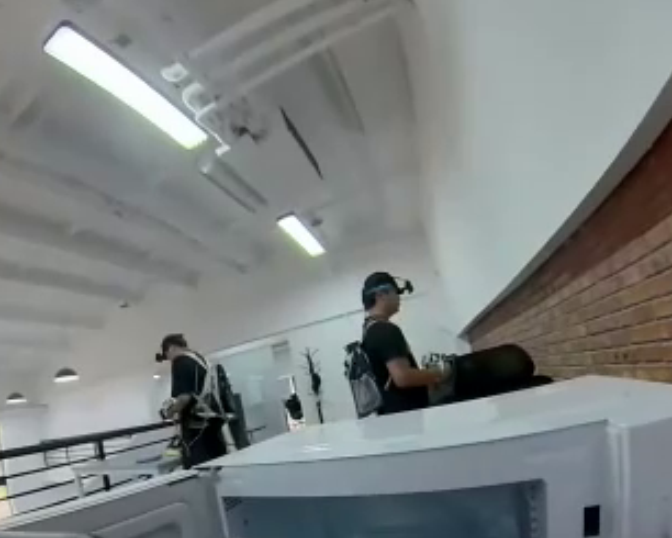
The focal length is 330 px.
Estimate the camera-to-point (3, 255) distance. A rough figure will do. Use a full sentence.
In camera coordinates, point (3, 255) has a depth of 9 ft.

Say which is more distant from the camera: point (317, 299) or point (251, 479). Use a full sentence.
For point (317, 299) versus point (251, 479), the deeper object is point (317, 299).

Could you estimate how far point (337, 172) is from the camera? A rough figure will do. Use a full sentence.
From where the picture was taken, point (337, 172) is about 12 ft away.

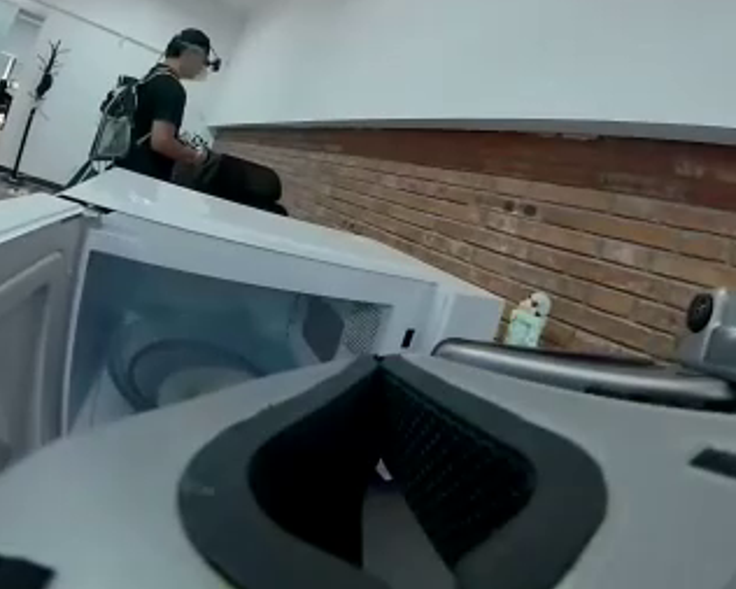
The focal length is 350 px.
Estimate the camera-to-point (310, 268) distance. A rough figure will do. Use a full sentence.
In camera coordinates, point (310, 268) has a depth of 1 ft.

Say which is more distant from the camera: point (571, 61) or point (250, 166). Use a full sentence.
For point (571, 61) versus point (250, 166), the deeper object is point (250, 166).

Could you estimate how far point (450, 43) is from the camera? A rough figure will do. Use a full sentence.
From where the picture was taken, point (450, 43) is about 3 ft away.

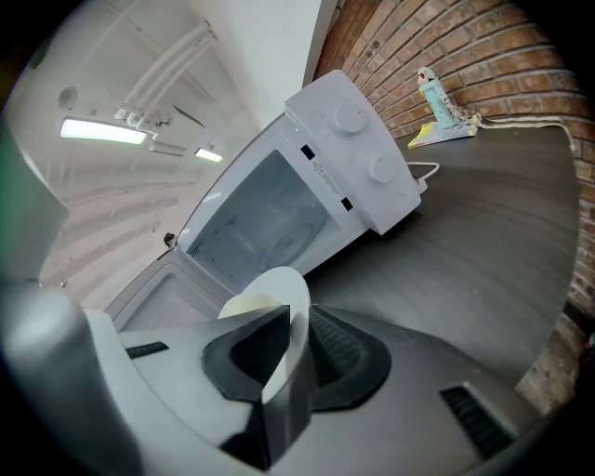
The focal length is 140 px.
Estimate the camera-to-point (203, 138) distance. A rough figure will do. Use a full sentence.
In camera coordinates, point (203, 138) has a depth of 7 ft.

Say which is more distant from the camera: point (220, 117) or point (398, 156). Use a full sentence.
For point (220, 117) versus point (398, 156), the deeper object is point (220, 117).

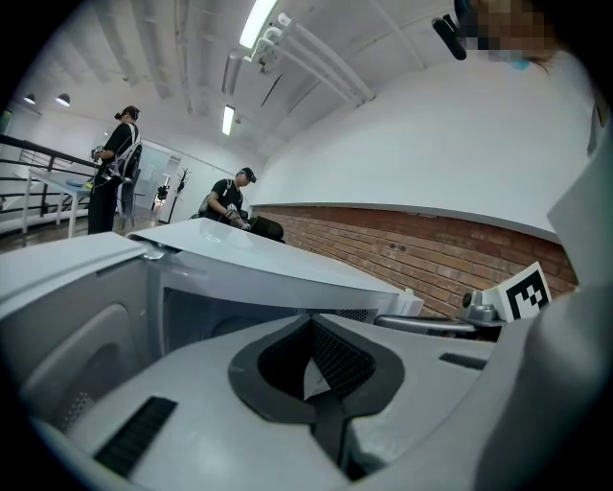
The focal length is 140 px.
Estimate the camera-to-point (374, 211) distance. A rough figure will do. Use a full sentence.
In camera coordinates, point (374, 211) has a depth of 3 ft.

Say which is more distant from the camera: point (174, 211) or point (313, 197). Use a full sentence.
For point (174, 211) versus point (313, 197), the deeper object is point (174, 211).

